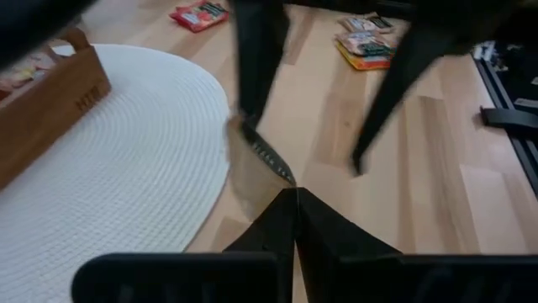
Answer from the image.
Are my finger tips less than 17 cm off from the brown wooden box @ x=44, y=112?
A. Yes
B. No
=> B
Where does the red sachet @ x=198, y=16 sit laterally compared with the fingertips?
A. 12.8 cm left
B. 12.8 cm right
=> A
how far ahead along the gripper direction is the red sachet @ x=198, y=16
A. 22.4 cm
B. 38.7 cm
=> B
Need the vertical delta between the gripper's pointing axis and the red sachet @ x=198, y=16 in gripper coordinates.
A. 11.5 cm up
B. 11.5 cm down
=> A
